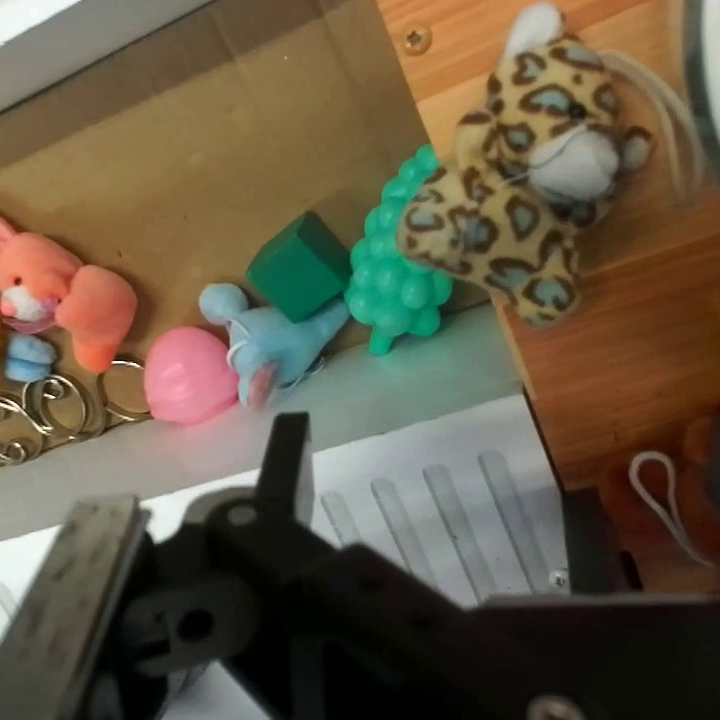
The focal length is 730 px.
the tiger plush toy at (546,151) distance from lens - 6 inches
straight-line distance the green block at (298,271) to the tiger plush toy at (546,151) - 6 inches
viewer distance to the bumpy green toy at (395,293) - 11 inches
